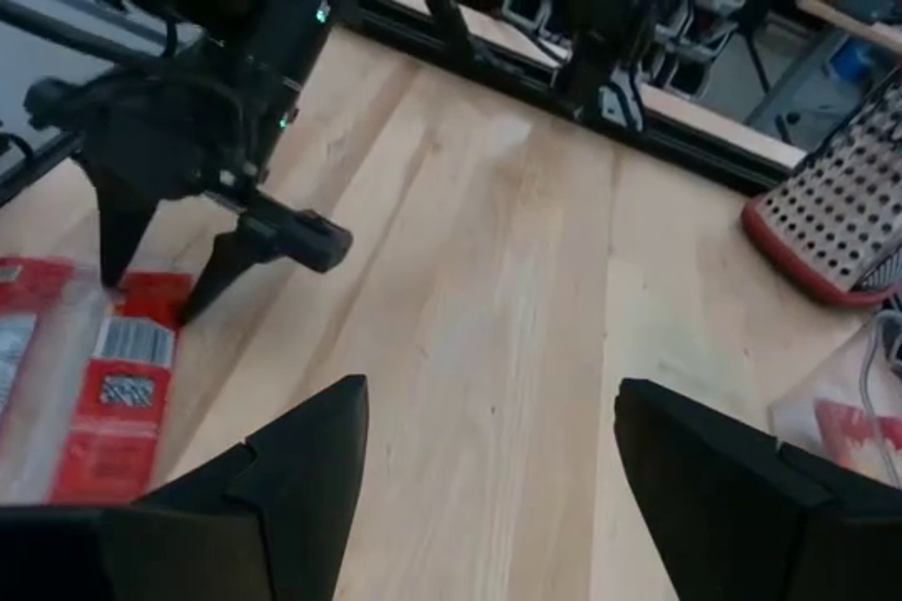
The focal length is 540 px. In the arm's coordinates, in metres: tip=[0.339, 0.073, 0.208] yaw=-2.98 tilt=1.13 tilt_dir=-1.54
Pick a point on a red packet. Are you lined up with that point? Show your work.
Red packet: pixel (109, 449)
Where the gripper would land, going straight down: below the picture
Error right in the picture ≈ -0.130 m
Error up in the picture ≈ 0.070 m
Picture right, in the arm's axes = (cos(yaw), sin(yaw)) = (cos(-2.98), sin(-2.98)) = (-0.987, -0.161)
Picture up, in the arm's axes = (-sin(yaw), cos(yaw)) = (0.161, -0.987)
Move = error right × picture right + error up × picture up = -0.130 × (-0.987, -0.161) + 0.070 × (0.161, -0.987) = (0.140, -0.048) m
Goal = tip + move = (0.339, 0.073) + (0.140, -0.048) = (0.479, 0.025) m
Length of the move = √(0.140² + (-0.048)²) = 0.148 m
Lined up (within 0.02 m)? 0.148 ≥ 0.02, so no
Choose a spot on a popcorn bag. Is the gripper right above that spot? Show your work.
Popcorn bag: pixel (45, 399)
Where the gripper would land, going straight down: below the picture
Error right in the picture ≈ -0.170 m
Error up in the picture ≈ 0.093 m
Picture right, in the arm's axes = (cos(yaw), sin(yaw)) = (cos(-2.98), sin(-2.98)) = (-0.987, -0.161)
Picture up, in the arm's axes = (-sin(yaw), cos(yaw)) = (0.161, -0.987)
Move = error right × picture right + error up × picture up = -0.170 × (-0.987, -0.161) + 0.093 × (0.161, -0.987) = (0.183, -0.064) m
Goal = tip + move = (0.339, 0.073) + (0.183, -0.064) = (0.522, 0.009) m
Length of the move = √(0.183² + (-0.064)²) = 0.194 m
Lined up (within 0.02 m)? 0.194 ≥ 0.02, so no
